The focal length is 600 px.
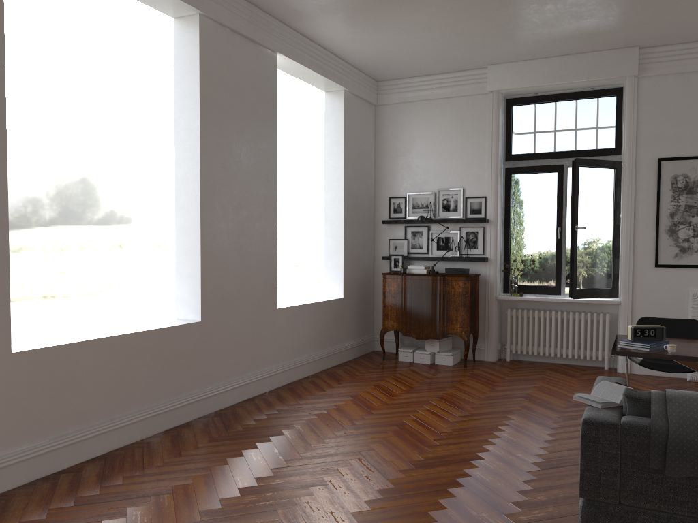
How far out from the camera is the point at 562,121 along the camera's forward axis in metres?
8.07

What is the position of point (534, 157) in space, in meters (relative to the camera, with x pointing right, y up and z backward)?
(2.52, 1.59, -8.21)

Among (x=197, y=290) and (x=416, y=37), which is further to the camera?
(x=416, y=37)

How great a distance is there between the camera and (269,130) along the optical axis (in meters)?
6.46

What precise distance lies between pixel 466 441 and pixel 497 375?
2.66 metres

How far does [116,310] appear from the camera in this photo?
18.1 metres

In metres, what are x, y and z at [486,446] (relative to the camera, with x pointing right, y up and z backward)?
(1.08, -1.36, -4.77)

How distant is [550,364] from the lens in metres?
8.10

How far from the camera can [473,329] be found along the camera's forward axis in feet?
26.4

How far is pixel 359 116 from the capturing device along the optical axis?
27.8 feet

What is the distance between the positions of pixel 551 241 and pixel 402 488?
5219 mm

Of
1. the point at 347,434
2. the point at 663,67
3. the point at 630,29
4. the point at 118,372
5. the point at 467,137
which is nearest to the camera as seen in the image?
the point at 118,372

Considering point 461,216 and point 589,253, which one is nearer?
point 589,253

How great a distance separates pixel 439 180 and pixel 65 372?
5.77 metres

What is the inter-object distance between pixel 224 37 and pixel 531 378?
16.6ft

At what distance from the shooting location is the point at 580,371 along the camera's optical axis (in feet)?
25.1

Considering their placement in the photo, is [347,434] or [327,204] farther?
[327,204]

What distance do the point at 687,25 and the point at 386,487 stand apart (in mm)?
5969

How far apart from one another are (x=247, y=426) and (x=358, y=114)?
4.87 metres

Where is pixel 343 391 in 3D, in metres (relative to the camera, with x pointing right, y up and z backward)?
(-0.06, -1.27, -6.55)

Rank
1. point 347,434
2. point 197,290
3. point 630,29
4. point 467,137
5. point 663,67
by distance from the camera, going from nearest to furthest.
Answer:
point 347,434 < point 197,290 < point 630,29 < point 663,67 < point 467,137

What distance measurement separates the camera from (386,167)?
889cm

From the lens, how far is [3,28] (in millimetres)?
3777
